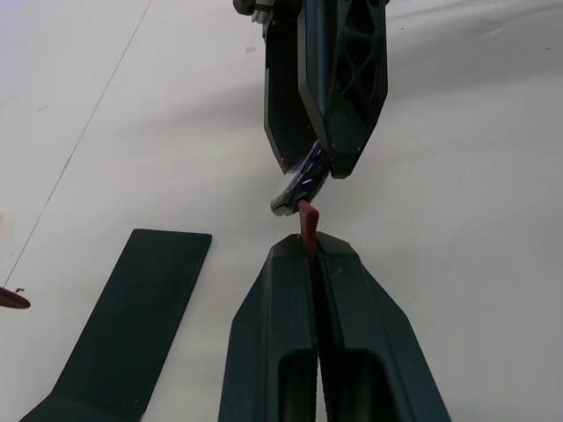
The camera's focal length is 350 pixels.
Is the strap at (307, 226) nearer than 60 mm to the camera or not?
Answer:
no
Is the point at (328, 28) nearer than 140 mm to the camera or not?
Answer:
yes
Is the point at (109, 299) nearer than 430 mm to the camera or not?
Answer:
yes
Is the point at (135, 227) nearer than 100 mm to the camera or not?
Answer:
no
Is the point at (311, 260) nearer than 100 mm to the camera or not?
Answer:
yes
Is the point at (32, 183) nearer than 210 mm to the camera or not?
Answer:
no
